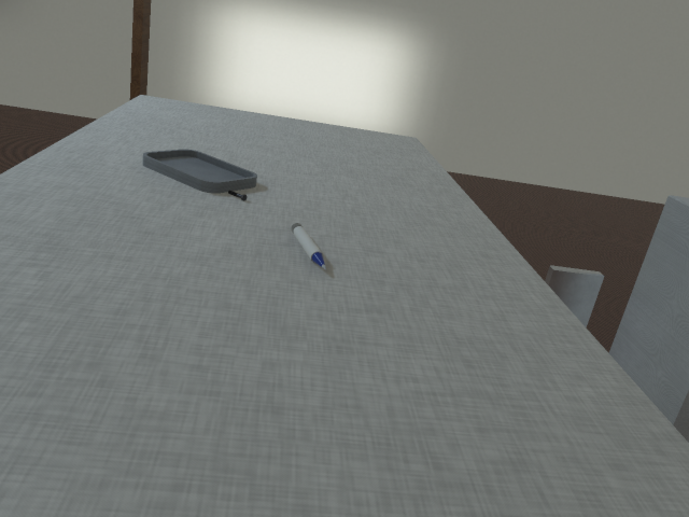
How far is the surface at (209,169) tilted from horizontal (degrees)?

1

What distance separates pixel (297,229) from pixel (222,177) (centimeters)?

17.7

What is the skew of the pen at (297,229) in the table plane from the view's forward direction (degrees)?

23

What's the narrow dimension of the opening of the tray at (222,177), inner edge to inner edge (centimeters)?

7.0

